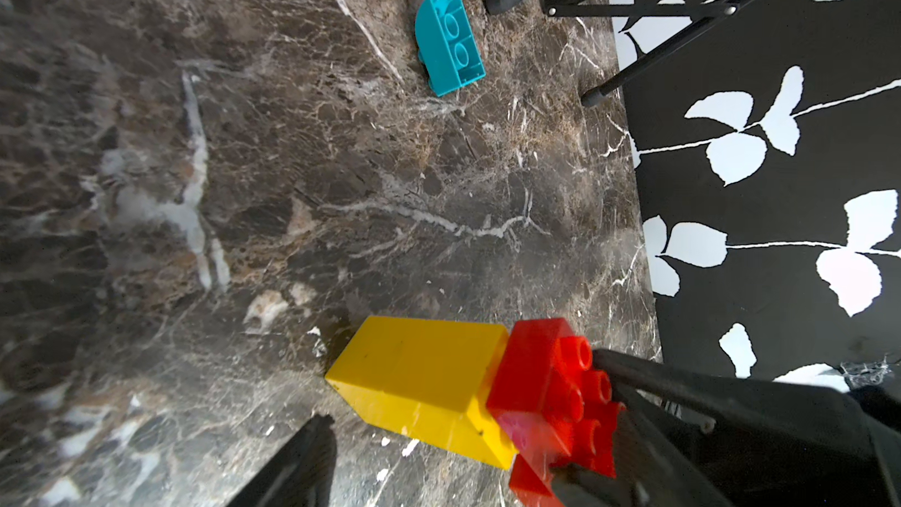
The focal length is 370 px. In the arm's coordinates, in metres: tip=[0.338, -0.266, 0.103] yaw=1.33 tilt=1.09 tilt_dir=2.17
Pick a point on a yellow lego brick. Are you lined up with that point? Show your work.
Yellow lego brick: at (413, 372)
Going straight down, the gripper lands at: (294, 391)
Error right in the picture ≈ 0.019 m
Error up in the picture ≈ 0.008 m
Picture right, in the arm's axes = (cos(yaw), sin(yaw)) = (cos(1.33), sin(1.33)) = (0.238, 0.971)
Picture up, in the arm's axes = (-sin(yaw), cos(yaw)) = (-0.971, 0.238)
Move = error right * picture right + error up * picture up = 0.019 * (0.238, 0.971) + 0.008 * (-0.971, 0.238) = (-0.003, 0.020) m
Goal = tip + move = (0.338, -0.266) + (-0.003, 0.020) = (0.335, -0.246) m
Length of the move = sqrt((-0.003)^2 + 0.020^2) = 0.02022 m
Lined up (within 0.02 m)? 0.02022 >= 0.02, so no
